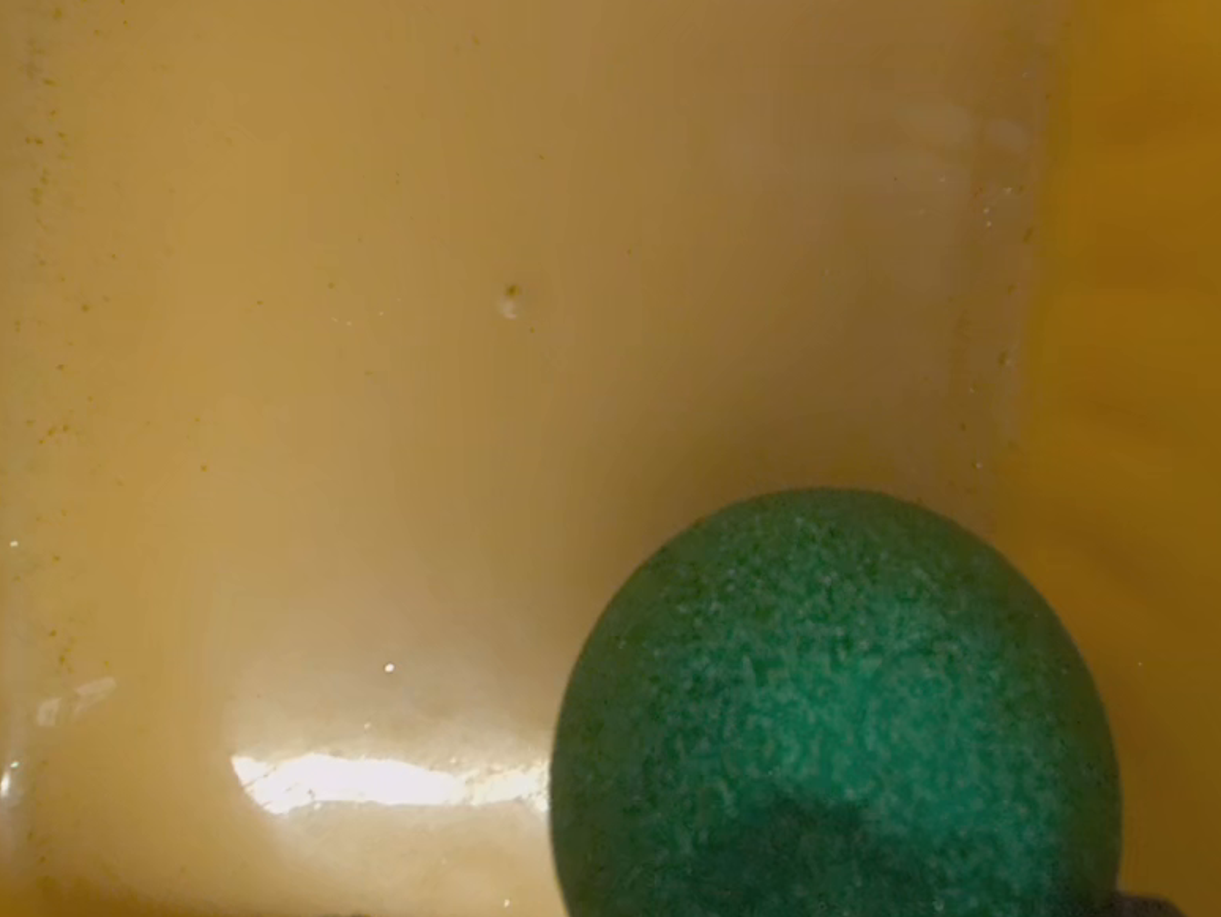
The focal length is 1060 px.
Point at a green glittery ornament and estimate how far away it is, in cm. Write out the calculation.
Pixel: (828, 756)
Edges: (556, 866), (1112, 755)
Apparent size = √((1112 - 556)² + (866 - 755)²) = 567 px
Actual size ≈ 4.9 cm
Distance = focal length × actual size / apparent size = 1060 × 4.9 / 567 = 9.2 cm
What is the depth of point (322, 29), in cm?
13.5
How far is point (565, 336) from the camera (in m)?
0.137
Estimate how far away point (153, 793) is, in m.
0.140
